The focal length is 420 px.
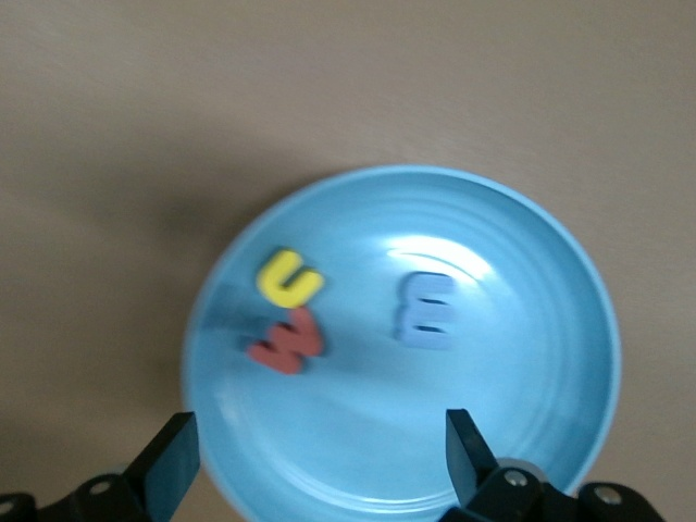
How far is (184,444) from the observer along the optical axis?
0.448 ft

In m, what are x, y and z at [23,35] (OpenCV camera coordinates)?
(-0.143, -0.099, 0.182)

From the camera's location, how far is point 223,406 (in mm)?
200

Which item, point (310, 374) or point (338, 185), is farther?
point (310, 374)

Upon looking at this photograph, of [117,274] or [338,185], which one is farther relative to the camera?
[117,274]

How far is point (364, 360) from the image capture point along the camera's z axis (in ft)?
0.68

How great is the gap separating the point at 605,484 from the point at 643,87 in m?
0.18

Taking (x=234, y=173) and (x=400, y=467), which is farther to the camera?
(x=400, y=467)

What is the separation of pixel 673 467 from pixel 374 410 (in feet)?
0.56

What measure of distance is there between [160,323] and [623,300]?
234 mm

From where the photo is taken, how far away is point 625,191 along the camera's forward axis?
20.4 centimetres

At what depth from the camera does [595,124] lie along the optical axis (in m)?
0.20

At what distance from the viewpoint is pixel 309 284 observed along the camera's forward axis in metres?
0.20

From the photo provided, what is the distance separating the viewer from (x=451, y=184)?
18.1 centimetres

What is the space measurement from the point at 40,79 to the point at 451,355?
22.9 centimetres

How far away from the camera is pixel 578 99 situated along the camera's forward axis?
0.20m

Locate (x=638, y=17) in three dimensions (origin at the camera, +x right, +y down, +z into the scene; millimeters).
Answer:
(132, -112, 191)

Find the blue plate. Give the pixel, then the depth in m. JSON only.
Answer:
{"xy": [522, 326], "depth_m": 0.207}
